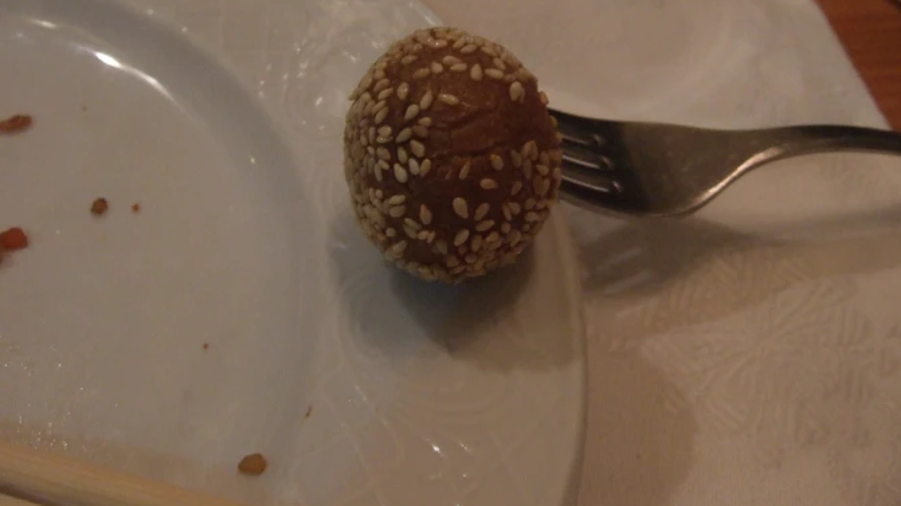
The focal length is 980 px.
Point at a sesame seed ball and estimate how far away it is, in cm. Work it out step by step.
Location: (451, 156)
Edges: (438, 27), (462, 279)
Apparent size = √((462 − 438)² + (279 − 27)²) = 253 px
Real size ≈ 4.4 cm
Depth = focal length × real size / apparent size = 980 × 4.4 / 253 = 17.0 cm
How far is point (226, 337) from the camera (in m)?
0.191
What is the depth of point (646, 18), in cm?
26.5
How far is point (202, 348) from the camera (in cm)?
18.9
